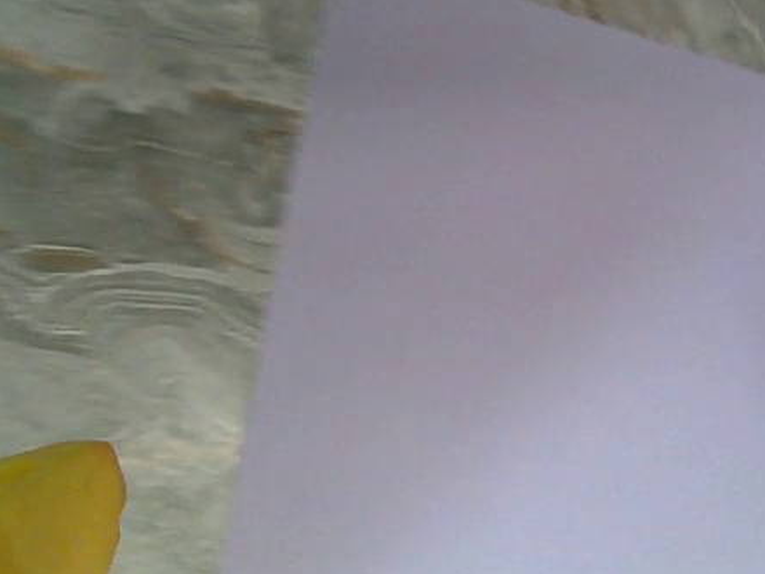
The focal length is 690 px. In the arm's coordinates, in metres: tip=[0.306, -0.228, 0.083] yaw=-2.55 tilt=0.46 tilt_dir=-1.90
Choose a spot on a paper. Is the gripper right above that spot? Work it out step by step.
Paper: at (581, 357)
Spot straight below the gripper: (350, 328)
Offset right in the image: about 0.060 m
Offset up in the image: about -0.015 m
Image right, in the arm's axes = (cos(yaw), sin(yaw)) = (cos(-2.55), sin(-2.55)) = (-0.830, -0.558)
Image up, in the arm's axes = (-sin(yaw), cos(yaw)) = (0.558, -0.830)
Move = offset right * image right + offset up * image up = 0.060 * (-0.830, -0.558) + (-0.015) * (0.558, -0.830) = (-0.058, -0.021) m
Goal = tip + move = (0.306, -0.228) + (-0.058, -0.021) = (0.248, -0.249) m
Length of the move = sqrt((-0.058)^2 + (-0.021)^2) = 0.062 m
Lined up (within 0.02 m)? 0.062 >= 0.02, so no
